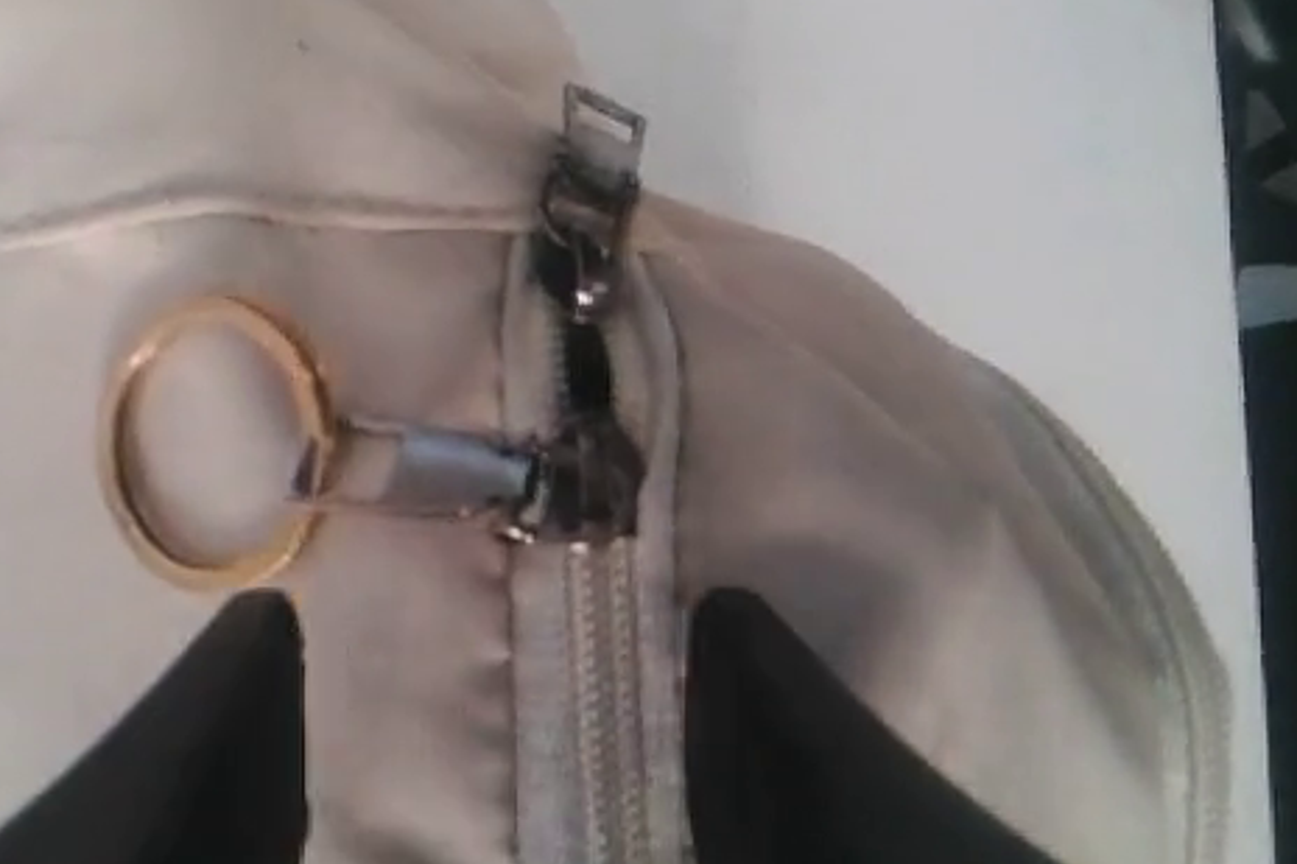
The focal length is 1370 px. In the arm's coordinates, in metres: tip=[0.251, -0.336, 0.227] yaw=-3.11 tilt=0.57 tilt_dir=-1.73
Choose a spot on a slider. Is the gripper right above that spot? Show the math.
Slider: pixel (580, 485)
Spot straight below the gripper: (474, 680)
Offset right in the image ~ 0.010 m
Offset up in the image ~ 0.019 m
Image right, in the arm's axes = (cos(yaw), sin(yaw)) = (cos(-3.11), sin(-3.11)) = (-1.000, -0.032)
Image up, in the arm's axes = (-sin(yaw), cos(yaw)) = (0.032, -1.000)
Move = offset right * image right + offset up * image up = 0.010 * (-1.000, -0.032) + 0.019 * (0.032, -1.000) = (-0.009, -0.019) m
New position = tip + move = (0.251, -0.336) + (-0.009, -0.019) = (0.242, -0.355) m
Length of the move = sqrt((-0.009)**2 + (-0.019)**2) = 0.021 m
Lined up (within 0.02 m)? 0.021 >= 0.02, so no
